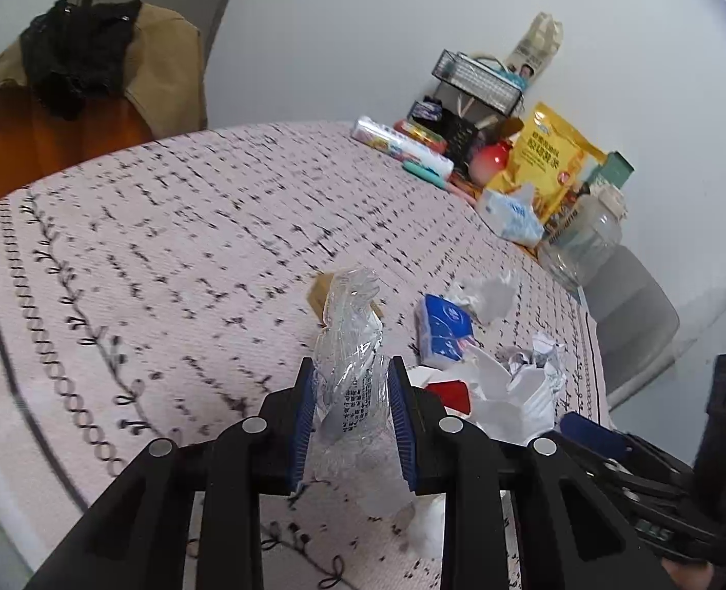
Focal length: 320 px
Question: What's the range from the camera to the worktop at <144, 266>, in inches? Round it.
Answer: About 7 in.

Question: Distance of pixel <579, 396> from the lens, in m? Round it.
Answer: About 0.32 m.

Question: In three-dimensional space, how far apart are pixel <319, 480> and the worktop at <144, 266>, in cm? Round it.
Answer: About 18 cm.

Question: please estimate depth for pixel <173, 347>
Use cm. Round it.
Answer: About 16 cm.

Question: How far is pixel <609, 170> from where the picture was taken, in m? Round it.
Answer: About 0.67 m.

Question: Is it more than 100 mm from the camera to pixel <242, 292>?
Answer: Yes.

